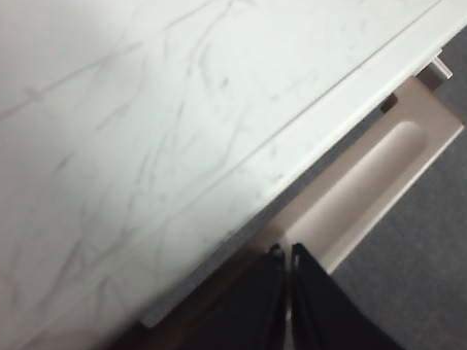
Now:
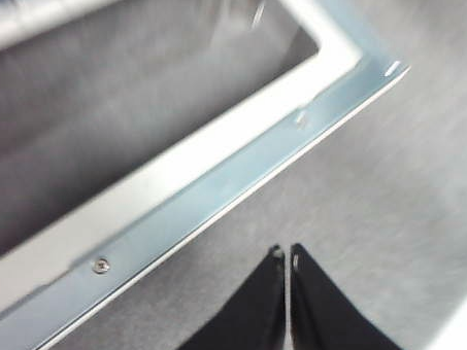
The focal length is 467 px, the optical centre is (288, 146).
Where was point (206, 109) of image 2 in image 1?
hidden
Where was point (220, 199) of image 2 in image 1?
out of view
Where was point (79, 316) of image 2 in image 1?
out of view
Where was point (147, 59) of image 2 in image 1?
hidden
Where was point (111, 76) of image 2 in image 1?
hidden
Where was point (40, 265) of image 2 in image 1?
out of view
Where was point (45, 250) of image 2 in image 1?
out of view
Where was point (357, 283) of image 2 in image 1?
out of view
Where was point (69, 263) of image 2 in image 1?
out of view
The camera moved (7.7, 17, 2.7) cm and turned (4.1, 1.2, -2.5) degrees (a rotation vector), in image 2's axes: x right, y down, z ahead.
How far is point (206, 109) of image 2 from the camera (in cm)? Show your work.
In image 1: hidden, so can't triangulate
Estimated depth ≈ 28.8 cm
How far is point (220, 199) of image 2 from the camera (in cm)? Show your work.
In image 1: out of view, so can't triangulate
Estimated depth ≈ 22.3 cm
